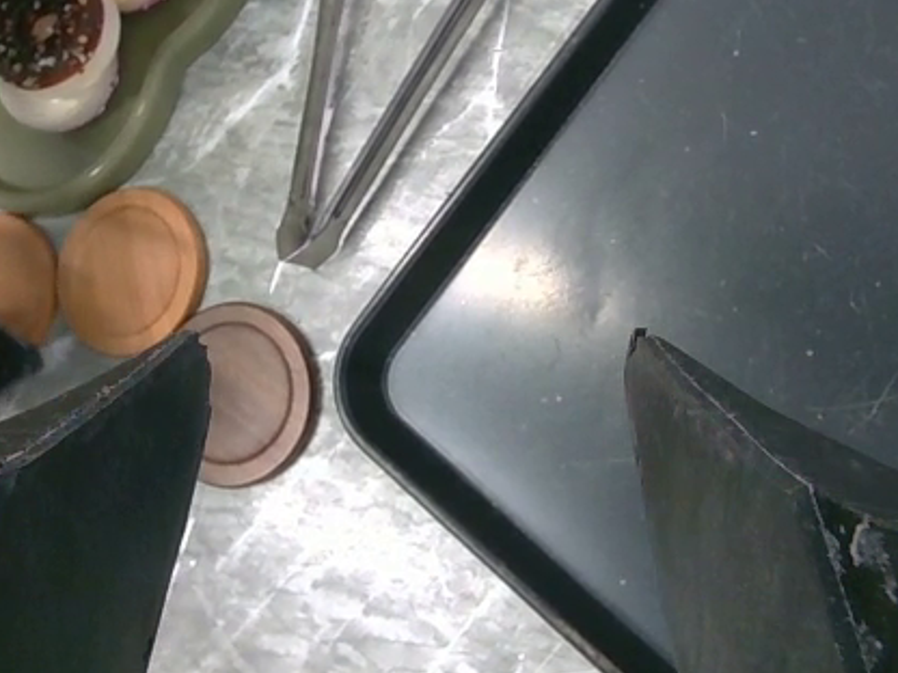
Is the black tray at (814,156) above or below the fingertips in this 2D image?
Above.
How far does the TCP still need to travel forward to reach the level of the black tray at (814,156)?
17.8 centimeters.
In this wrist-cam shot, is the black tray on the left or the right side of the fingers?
Right.
